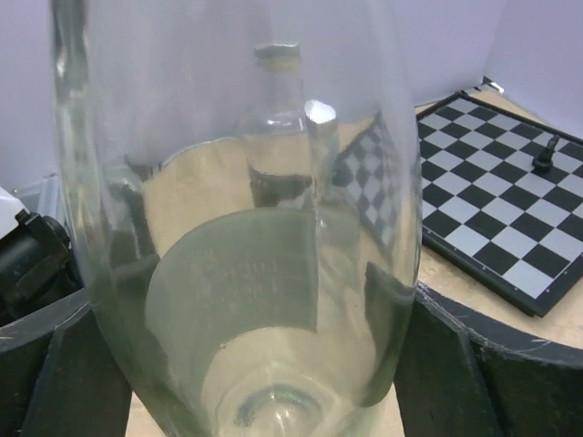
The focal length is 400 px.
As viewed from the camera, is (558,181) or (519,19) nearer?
(558,181)

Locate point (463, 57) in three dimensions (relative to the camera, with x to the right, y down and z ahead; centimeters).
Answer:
(32.0, -30.0, 75.8)

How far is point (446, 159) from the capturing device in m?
0.57

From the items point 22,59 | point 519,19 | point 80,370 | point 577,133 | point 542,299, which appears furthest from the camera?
point 519,19

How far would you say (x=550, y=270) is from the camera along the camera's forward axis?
426mm

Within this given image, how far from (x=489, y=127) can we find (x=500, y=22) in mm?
254

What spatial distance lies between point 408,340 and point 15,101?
62.0 centimetres

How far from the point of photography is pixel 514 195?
20.12 inches

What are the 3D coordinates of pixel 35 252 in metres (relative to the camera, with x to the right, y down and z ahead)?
(-0.229, 0.031, 0.339)

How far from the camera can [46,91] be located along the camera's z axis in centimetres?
53.4

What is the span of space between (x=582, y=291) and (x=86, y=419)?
19.34 inches

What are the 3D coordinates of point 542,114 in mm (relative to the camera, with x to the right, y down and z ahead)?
(424, -176, 693)

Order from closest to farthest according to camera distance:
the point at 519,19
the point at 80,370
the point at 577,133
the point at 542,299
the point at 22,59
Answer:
1. the point at 80,370
2. the point at 542,299
3. the point at 22,59
4. the point at 577,133
5. the point at 519,19

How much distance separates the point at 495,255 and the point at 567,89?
37.7cm

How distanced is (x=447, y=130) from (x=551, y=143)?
142 mm

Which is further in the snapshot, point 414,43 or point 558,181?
point 414,43

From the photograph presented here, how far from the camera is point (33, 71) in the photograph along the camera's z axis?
0.51m

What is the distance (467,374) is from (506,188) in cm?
50.4

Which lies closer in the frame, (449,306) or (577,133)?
(449,306)

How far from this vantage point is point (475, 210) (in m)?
0.49

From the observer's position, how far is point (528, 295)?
40.6cm

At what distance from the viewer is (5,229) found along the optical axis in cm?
31.8

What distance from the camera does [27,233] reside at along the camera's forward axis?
33.4 centimetres
